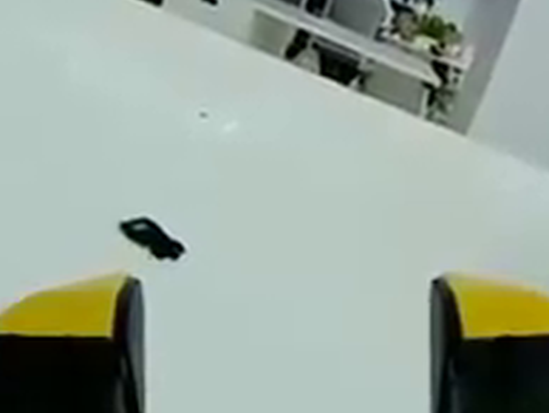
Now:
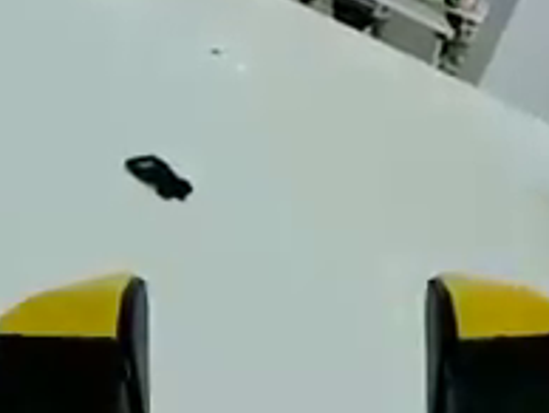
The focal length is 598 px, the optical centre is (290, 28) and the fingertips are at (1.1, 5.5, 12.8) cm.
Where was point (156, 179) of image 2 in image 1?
[149, 241]
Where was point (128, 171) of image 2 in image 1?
[122, 232]
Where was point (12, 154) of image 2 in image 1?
[7, 215]
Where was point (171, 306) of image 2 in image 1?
[165, 353]
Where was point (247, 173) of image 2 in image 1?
[241, 231]
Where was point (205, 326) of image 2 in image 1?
[202, 375]
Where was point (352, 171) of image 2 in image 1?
[341, 224]
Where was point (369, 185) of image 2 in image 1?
[358, 237]
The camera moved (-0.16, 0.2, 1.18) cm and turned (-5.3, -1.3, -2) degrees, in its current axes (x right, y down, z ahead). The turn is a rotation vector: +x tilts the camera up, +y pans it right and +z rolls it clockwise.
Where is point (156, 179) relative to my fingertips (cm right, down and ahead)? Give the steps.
Same point in image 1: (149, 241)
Lens distortion: too large to triangulate
Depth ≈ 26.6 cm
Right of the camera ≈ -6.2 cm
Down from the camera ≈ 7.0 cm
From the fingertips = (right, down, depth) − fingertips = (-6.2, 7.0, 26.6) − (1.1, 5.5, 12.8) = (-7.3, 1.5, 13.8) cm
Is that point where the fingertips would close? no
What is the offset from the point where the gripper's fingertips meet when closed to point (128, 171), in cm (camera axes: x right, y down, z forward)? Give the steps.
Same point in image 1: (122, 232)
Lens distortion: too large to triangulate
Depth ≈ 26.6 cm
Right of the camera ≈ -7.6 cm
Down from the camera ≈ 6.7 cm
From the fingertips = (right, down, depth) − fingertips = (-7.6, 6.7, 26.6) − (1.1, 5.5, 12.8) = (-8.7, 1.2, 13.8) cm
Is that point where the fingertips would close? no
